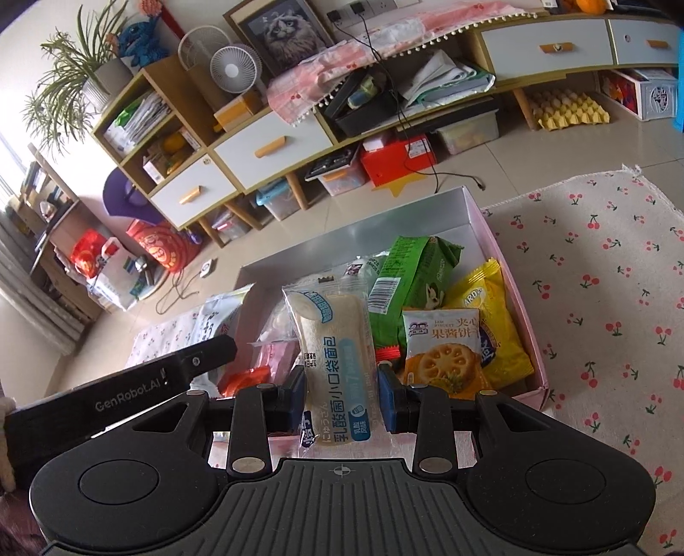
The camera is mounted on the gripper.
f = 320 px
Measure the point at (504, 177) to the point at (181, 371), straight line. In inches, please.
35 in.
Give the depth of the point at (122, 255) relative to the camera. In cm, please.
146 cm.
